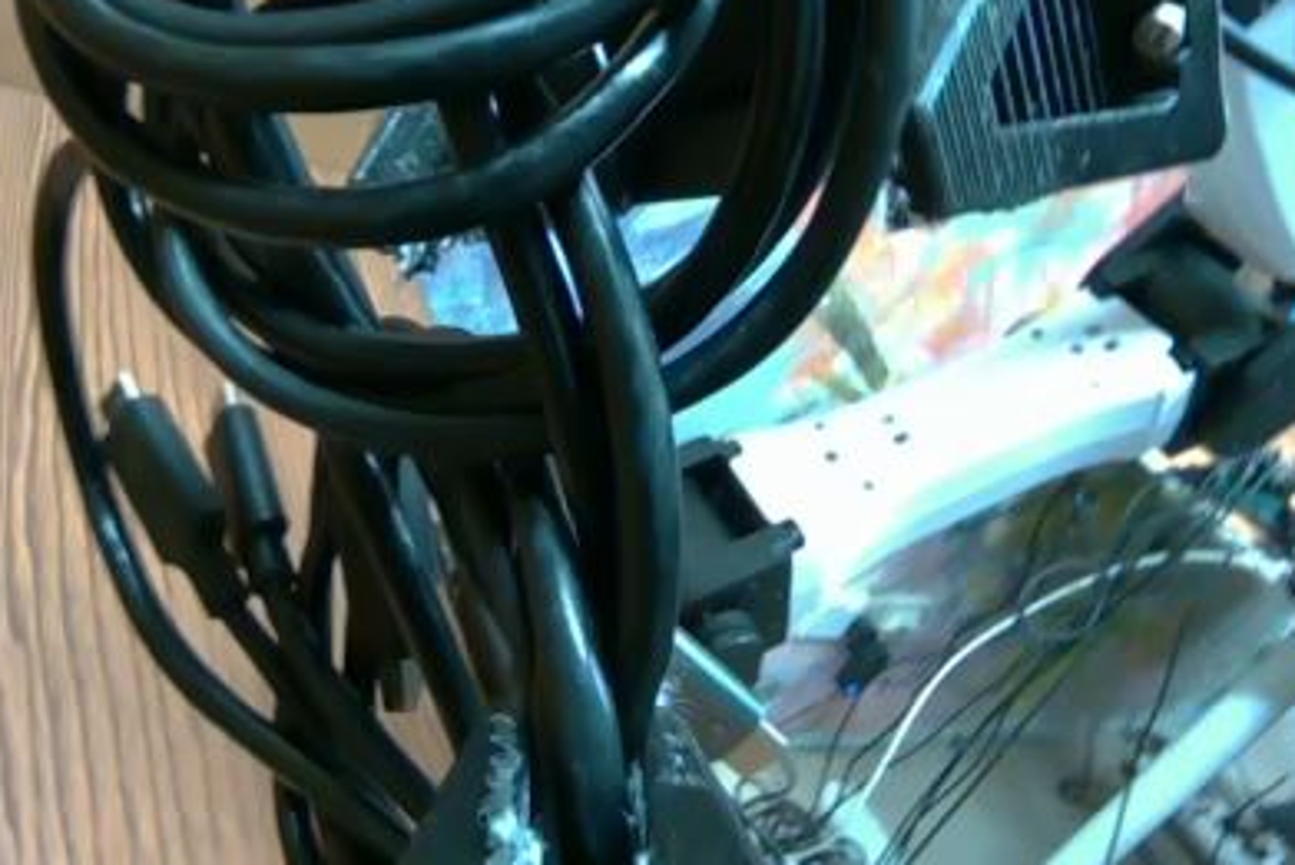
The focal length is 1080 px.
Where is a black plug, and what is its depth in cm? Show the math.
Pixel: (173, 498)
Opposite edges: (135, 514), (206, 477)
Span in the image = sqrt((206 - 135)^2 + (514 - 477)^2) = 80 px
True span: about 1.2 cm
Depth = focal length * true span / span in the image = 1080 * 1.2 / 80 = 16.2 cm
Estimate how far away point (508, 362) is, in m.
0.096
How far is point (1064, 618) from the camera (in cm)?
134.2
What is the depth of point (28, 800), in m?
0.375
